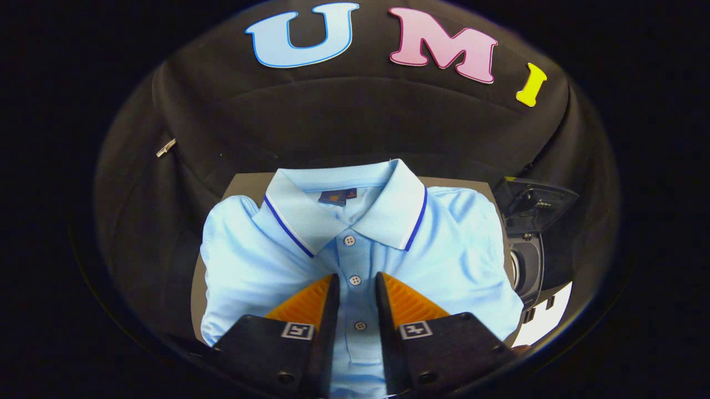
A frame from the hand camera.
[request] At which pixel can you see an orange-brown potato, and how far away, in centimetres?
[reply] Not found.
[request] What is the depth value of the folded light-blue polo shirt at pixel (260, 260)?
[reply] 14.2 cm.
